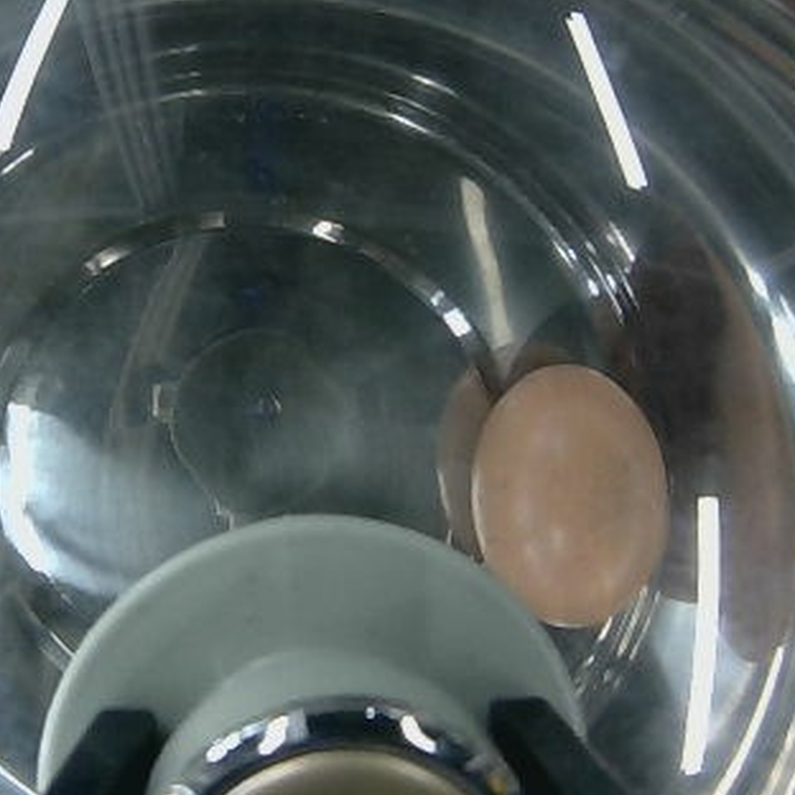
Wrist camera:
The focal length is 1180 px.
Q: Could a parallel gripper set to 7 centimetres close around the egg at (569, 485)?
A: Yes
Q: Where along the depth axis is the egg at (569, 485), counting from the camera, in centimetres?
A: Roughly 25.1 centimetres
Q: In this picture, how far from the camera is the lid, in centimetres?
A: Roughly 25.3 centimetres
